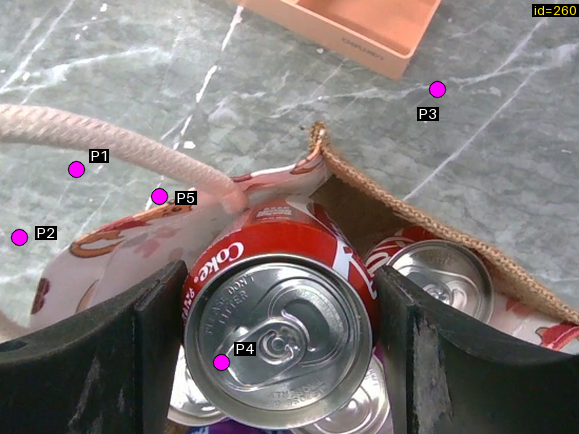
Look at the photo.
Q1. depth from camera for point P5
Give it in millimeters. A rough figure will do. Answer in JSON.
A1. {"result_mm": 321}

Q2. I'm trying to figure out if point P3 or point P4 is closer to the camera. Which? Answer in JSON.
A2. {"result": "point P4"}

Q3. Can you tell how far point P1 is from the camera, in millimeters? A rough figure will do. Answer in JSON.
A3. {"result_mm": 328}

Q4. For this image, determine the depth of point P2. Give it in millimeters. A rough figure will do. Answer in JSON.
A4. {"result_mm": 332}

